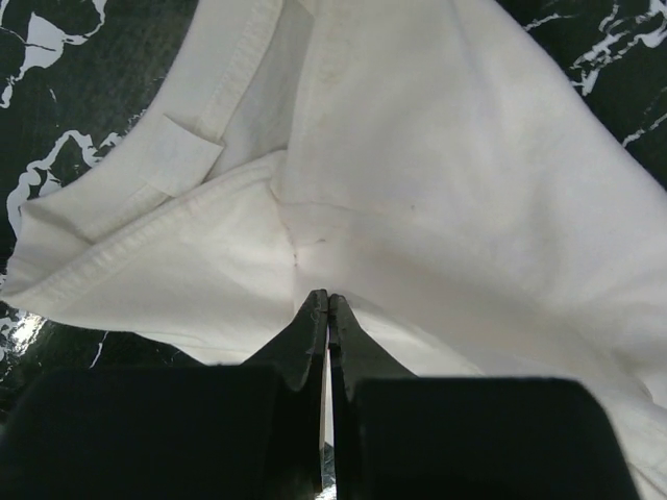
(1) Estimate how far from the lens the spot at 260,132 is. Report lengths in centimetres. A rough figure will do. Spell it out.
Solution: Seventeen centimetres.
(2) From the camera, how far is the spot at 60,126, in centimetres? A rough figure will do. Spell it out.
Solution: Seventeen centimetres.
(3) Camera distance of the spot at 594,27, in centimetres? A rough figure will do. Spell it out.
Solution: Sixteen centimetres.
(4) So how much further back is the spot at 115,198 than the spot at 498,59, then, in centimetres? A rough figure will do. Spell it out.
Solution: Three centimetres.
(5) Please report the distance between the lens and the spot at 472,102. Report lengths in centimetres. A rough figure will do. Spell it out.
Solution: Sixteen centimetres.
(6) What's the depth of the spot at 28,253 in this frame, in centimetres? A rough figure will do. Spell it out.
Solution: Eighteen centimetres.
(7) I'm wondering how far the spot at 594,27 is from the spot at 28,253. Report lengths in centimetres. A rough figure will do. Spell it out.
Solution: Twenty-six centimetres.
